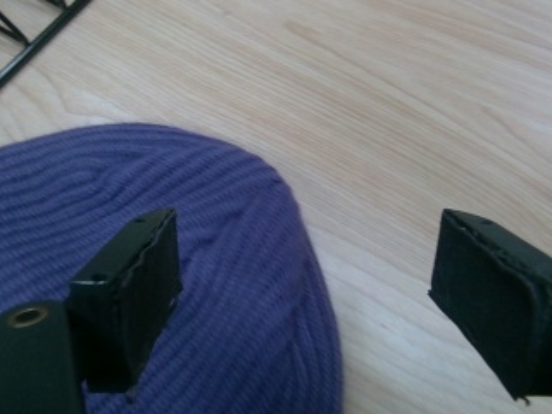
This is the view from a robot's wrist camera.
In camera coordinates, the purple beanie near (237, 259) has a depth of 16 cm.
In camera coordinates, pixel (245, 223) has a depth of 16 cm.
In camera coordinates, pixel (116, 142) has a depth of 18 cm.
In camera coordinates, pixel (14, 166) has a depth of 17 cm.
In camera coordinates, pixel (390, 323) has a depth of 16 cm.
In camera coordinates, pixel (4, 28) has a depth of 21 cm.
